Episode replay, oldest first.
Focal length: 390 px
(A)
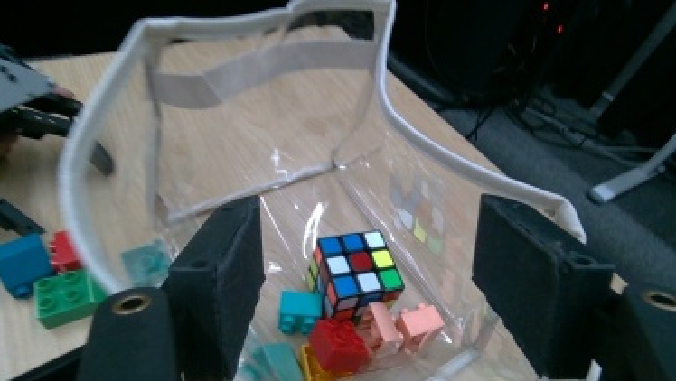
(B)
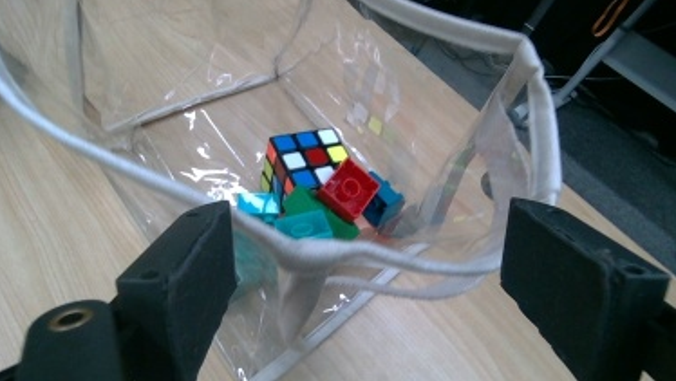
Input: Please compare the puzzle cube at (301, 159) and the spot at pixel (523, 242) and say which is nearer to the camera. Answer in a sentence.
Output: The spot at pixel (523, 242) is nearer the lens.
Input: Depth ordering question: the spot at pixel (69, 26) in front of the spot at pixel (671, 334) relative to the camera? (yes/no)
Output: No
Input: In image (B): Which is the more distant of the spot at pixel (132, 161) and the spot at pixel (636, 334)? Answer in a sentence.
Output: That's the spot at pixel (132, 161).
